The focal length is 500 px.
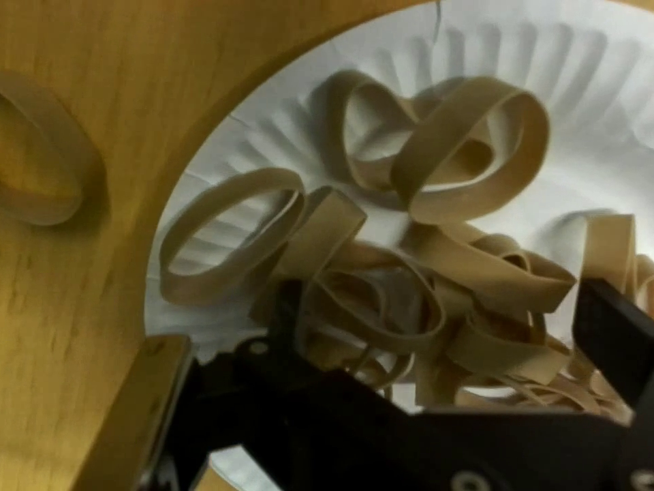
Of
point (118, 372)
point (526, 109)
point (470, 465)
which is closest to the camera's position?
point (470, 465)

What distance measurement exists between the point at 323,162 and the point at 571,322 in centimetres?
10.2

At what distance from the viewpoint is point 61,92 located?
0.15m

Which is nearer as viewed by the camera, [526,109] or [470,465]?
[470,465]

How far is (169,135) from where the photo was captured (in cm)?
15.8

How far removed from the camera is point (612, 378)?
5.33 inches

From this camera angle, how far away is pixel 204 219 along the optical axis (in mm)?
159

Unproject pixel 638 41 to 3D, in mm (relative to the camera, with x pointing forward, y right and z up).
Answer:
(126, 81, 53)

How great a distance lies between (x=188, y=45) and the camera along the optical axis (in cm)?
14.4

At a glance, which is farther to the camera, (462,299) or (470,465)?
(462,299)

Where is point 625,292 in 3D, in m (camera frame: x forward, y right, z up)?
(0.147, 0.090, -0.014)

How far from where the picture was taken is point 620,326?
0.13 m

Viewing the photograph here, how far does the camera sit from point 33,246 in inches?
7.21

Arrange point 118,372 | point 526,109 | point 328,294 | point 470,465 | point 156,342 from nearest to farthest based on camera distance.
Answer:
point 470,465 → point 156,342 → point 526,109 → point 328,294 → point 118,372

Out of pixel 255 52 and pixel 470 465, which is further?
pixel 255 52

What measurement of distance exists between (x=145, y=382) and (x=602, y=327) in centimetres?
12.3

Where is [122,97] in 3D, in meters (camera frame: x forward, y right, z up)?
(0.154, -0.061, 0.044)

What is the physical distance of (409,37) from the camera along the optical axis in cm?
13.3

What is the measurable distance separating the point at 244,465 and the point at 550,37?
0.641 ft

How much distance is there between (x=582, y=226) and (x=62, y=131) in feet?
0.54

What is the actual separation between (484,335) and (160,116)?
0.12 m

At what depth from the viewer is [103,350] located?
205 mm
